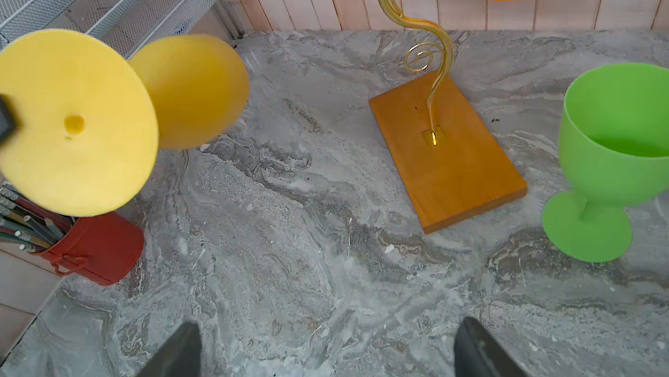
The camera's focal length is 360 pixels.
Input: gripper has to go left to reach the rack @ (449, 153)?
Output: No.
Input: Work out how far the rack @ (449, 153) is from the camera's viewpoint. Answer in millimeters. A rough figure will do.
Output: 450 mm.
